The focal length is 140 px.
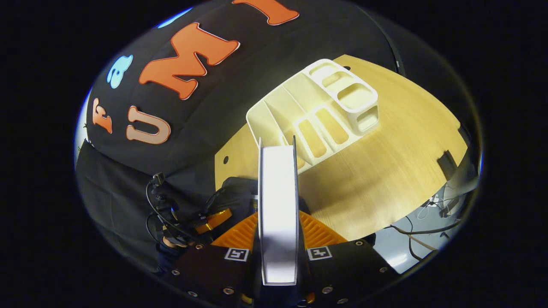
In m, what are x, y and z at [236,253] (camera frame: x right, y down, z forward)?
(-0.024, 0.066, 0.063)

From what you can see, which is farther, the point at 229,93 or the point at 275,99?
the point at 229,93

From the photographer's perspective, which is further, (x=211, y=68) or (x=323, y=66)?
(x=211, y=68)

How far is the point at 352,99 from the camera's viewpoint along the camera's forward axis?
10.06 inches

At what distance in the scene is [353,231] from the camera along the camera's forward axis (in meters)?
0.264

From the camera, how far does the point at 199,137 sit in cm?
72.4

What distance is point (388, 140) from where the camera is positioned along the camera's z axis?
277 mm

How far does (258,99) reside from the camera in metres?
0.626

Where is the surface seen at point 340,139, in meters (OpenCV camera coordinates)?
(0.197, -0.066, 0.381)

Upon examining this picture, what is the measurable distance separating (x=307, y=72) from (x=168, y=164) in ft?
3.538

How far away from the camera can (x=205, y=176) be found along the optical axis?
104.6cm

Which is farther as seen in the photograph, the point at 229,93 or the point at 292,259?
the point at 229,93

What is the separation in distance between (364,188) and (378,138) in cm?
16.2

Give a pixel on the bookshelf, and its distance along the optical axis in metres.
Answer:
(317,115), 0.466 metres

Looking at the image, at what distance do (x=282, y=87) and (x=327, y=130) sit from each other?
0.698 ft

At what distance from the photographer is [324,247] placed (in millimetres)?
66

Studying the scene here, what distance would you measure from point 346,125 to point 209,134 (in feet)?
2.301

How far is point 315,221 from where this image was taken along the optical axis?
0.372ft

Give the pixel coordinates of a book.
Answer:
(277, 205)
